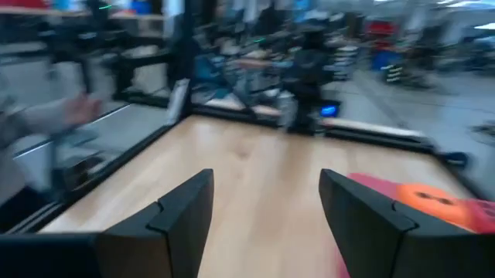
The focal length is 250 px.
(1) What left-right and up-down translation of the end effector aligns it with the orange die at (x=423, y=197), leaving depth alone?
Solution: About 24.5 cm to the right and 14.9 cm down.
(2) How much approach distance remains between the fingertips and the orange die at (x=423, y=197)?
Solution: Something like 21.3 cm.
